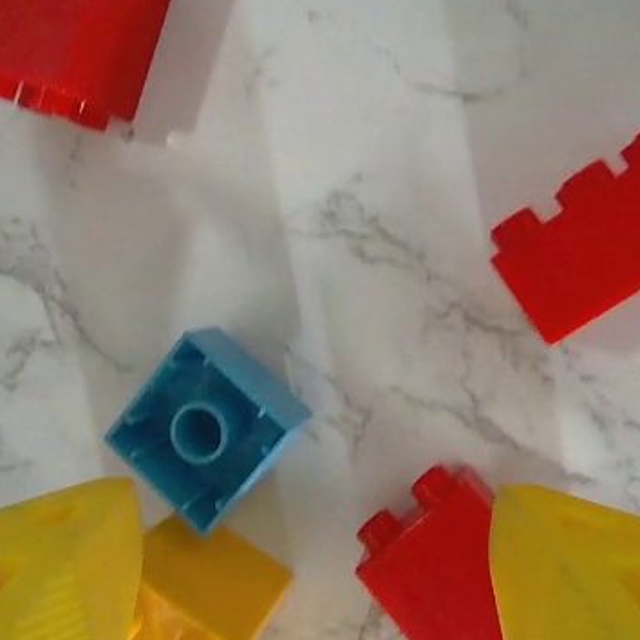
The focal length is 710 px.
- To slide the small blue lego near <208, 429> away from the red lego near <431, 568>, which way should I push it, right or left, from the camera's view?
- left
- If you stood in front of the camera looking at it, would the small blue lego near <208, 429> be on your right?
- yes
